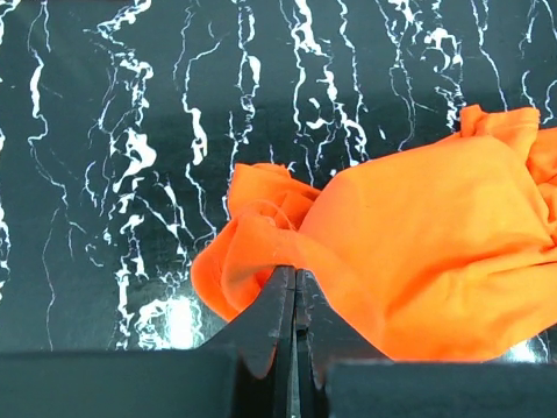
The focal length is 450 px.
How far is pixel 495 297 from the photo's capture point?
32.4 cm

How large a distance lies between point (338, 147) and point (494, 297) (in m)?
0.184

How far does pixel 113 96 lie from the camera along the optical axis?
419mm

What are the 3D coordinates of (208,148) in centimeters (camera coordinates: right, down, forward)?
(-6.2, -5.4, 41.2)

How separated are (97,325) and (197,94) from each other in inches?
8.63

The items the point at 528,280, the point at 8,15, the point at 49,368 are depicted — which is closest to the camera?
the point at 49,368

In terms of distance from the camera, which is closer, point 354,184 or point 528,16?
point 354,184

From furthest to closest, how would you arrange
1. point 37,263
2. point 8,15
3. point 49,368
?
point 8,15 → point 37,263 → point 49,368

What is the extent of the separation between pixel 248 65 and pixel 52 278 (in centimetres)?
25.5

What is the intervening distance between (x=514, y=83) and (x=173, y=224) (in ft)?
1.142

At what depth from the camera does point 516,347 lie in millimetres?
386

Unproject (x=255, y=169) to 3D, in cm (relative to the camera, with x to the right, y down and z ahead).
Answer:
(-1.9, -3.3, 38.1)

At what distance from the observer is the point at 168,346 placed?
0.383 metres

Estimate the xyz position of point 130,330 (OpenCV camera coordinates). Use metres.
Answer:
(-0.124, 0.102, 0.385)

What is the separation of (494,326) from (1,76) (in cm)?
46.7

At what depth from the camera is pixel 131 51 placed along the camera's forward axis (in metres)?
0.427

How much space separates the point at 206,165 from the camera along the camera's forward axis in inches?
16.13

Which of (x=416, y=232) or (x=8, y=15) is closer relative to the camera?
(x=416, y=232)

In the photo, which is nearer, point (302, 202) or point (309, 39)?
point (302, 202)

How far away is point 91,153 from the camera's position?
410 mm

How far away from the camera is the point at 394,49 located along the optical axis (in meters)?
0.432

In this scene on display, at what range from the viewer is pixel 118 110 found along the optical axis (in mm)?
417

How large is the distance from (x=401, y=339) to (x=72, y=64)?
1.216 ft
